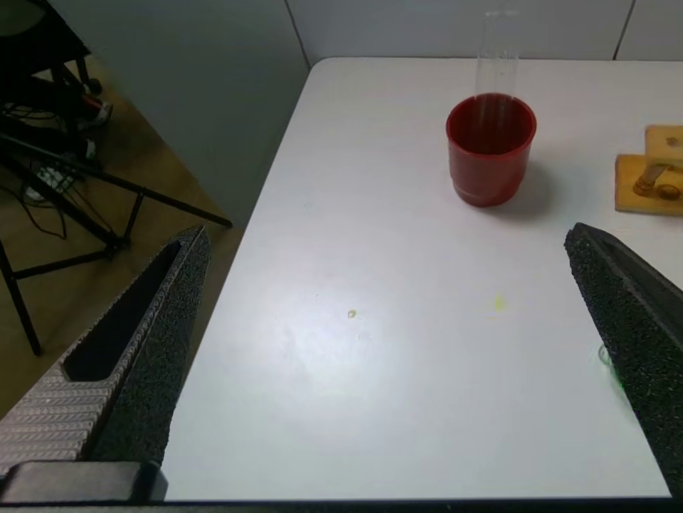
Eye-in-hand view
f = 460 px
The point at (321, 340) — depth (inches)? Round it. The point at (321, 340) sits about 18 inches away.
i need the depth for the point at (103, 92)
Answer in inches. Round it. I'd say 85 inches.
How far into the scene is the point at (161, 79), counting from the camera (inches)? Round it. 32 inches, roughly.
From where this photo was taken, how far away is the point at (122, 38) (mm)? Roughly 746 millimetres.
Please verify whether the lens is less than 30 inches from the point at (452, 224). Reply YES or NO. YES.
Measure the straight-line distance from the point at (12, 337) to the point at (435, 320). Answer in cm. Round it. ~165 centimetres
